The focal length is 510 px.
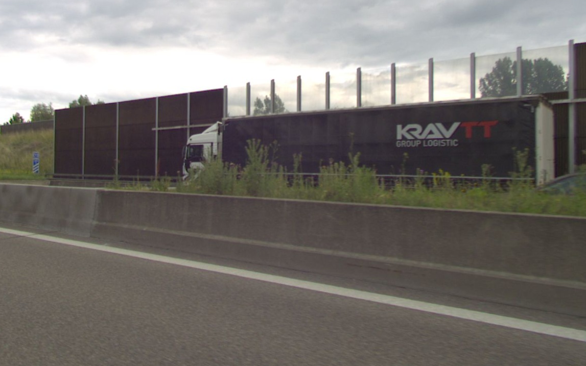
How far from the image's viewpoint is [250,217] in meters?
7.46

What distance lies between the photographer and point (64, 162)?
45.5 m

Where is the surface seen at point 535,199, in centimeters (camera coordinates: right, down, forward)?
(330, 20, 765)

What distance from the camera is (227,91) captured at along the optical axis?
35.1 metres

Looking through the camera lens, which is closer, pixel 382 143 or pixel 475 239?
pixel 475 239

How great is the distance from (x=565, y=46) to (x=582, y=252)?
21.9m

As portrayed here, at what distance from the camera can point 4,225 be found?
11338 mm

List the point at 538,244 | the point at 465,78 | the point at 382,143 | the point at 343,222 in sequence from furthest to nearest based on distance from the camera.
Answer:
the point at 465,78
the point at 382,143
the point at 343,222
the point at 538,244

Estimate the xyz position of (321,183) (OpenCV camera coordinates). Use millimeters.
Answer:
(475, 3, 9139)

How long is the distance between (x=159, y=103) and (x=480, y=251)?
35468 mm

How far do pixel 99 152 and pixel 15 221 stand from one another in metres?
33.4

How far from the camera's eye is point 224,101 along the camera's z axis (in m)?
34.9

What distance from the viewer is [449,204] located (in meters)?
7.47

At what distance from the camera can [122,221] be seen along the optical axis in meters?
9.06

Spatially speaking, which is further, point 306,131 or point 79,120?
point 79,120

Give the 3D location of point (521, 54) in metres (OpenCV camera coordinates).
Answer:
(10.49, -5.85, 25.30)

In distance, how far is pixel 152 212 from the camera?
8571 millimetres

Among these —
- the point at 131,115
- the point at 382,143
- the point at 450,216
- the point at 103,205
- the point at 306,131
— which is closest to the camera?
the point at 450,216

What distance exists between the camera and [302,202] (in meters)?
7.03

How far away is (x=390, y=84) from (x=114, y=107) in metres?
24.1

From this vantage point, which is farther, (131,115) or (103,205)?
(131,115)

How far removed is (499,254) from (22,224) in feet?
32.2

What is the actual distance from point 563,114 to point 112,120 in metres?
34.1
